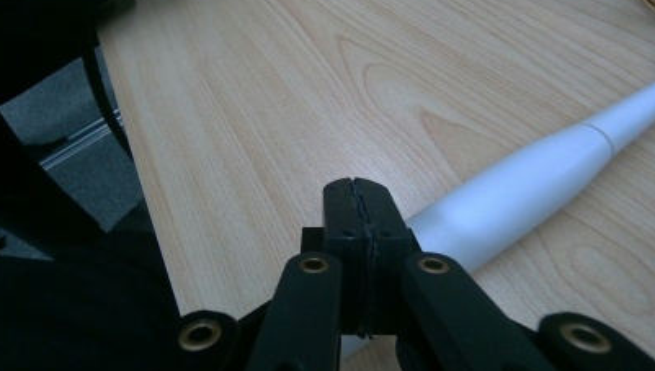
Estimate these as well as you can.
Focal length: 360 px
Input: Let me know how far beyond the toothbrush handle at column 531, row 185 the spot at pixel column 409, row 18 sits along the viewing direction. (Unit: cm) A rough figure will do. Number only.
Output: 7
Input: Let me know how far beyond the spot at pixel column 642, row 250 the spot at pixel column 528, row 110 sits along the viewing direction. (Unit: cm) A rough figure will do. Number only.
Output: 3
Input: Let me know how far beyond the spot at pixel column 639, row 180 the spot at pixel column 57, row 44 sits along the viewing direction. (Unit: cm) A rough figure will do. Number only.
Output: 13
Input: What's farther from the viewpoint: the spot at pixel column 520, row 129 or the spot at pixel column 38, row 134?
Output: spot at pixel column 38, row 134
